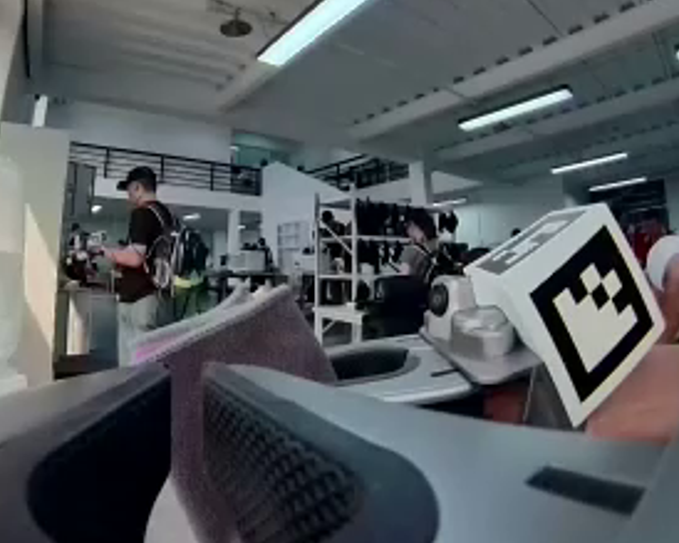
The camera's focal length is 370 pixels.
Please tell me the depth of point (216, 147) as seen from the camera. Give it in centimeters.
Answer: 385.8 centimeters
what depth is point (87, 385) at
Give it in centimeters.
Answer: 8.3 centimeters
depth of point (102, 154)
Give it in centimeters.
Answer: 322.0 centimeters
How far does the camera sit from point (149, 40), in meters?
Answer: 2.220 meters
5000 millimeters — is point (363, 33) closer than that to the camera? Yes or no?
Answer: Yes
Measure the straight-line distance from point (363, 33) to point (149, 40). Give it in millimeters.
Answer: 1657 millimeters
